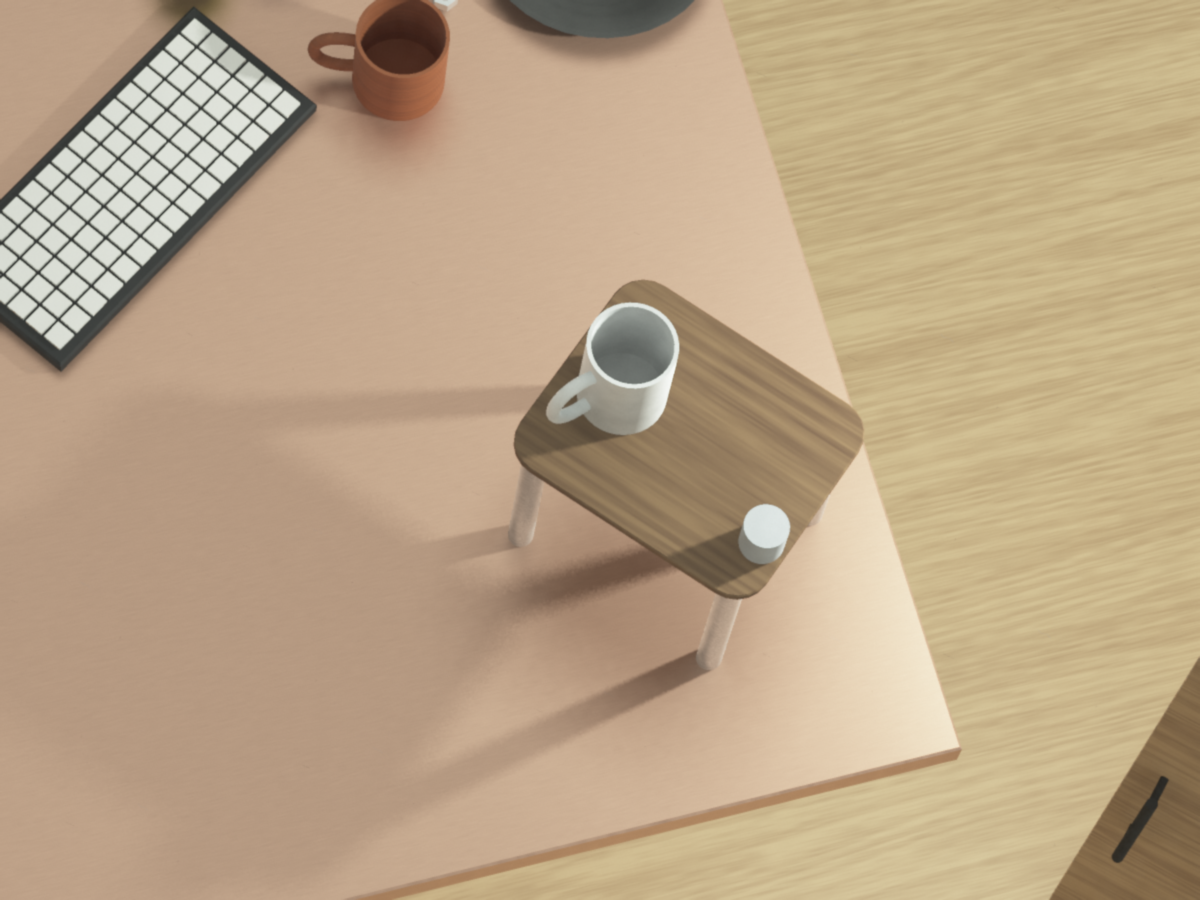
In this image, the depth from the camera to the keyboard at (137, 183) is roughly 3.71 m.
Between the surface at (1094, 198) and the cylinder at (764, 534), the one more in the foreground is the cylinder at (764, 534).
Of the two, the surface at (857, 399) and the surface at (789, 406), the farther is the surface at (857, 399).
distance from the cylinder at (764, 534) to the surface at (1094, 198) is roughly 1.46 m
